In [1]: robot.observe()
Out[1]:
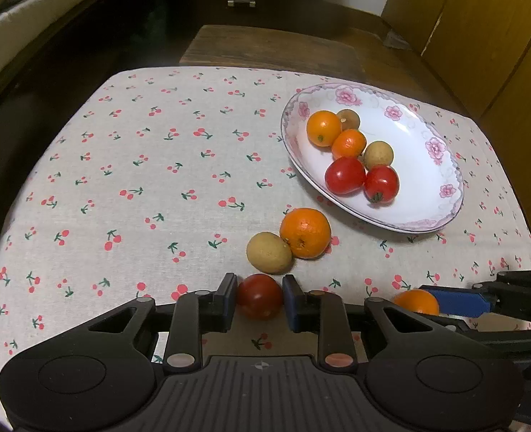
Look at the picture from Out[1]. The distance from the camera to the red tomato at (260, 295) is 140 millimetres.
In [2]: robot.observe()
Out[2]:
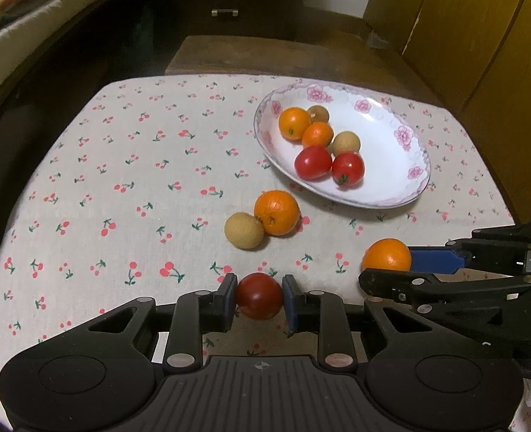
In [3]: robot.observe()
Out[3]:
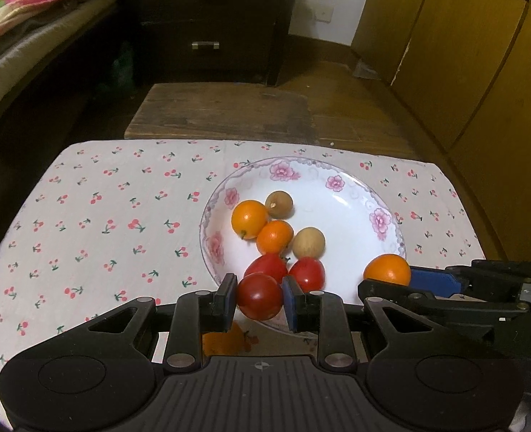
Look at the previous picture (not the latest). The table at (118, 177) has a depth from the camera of 222 millimetres.
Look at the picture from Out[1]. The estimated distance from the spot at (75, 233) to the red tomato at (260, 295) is 150 millimetres.
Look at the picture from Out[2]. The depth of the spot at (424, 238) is 227 millimetres.
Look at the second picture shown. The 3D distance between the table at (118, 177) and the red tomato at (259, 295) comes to 177 millimetres.
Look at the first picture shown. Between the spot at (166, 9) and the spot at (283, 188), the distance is 864 millimetres.
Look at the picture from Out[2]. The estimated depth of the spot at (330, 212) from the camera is 230 millimetres.
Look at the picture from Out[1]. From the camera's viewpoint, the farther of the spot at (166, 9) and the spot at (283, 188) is the spot at (166, 9).
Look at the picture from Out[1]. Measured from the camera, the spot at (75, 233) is 168 millimetres away.
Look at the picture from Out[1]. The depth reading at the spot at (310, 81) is 304 millimetres.
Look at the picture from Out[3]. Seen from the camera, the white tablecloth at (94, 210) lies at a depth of 244 millimetres.
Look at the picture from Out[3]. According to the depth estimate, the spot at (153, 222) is 249 millimetres from the camera.
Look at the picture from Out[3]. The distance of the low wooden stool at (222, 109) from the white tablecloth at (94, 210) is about 240 millimetres.
